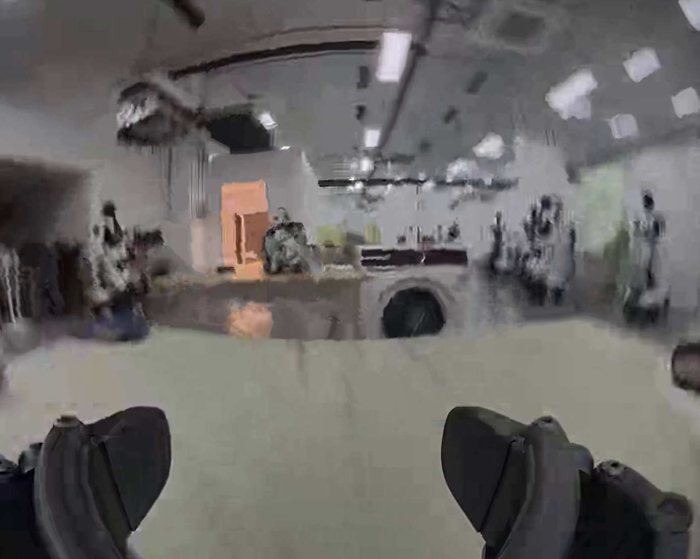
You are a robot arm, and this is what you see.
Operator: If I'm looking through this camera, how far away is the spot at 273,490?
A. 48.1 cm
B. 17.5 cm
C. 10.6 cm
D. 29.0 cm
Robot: D. 29.0 cm
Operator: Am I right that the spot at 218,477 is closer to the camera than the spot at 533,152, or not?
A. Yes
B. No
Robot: A. Yes
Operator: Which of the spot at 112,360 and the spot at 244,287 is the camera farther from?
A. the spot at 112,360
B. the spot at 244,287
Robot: B. the spot at 244,287
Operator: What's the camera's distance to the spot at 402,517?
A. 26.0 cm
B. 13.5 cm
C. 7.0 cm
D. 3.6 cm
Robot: A. 26.0 cm
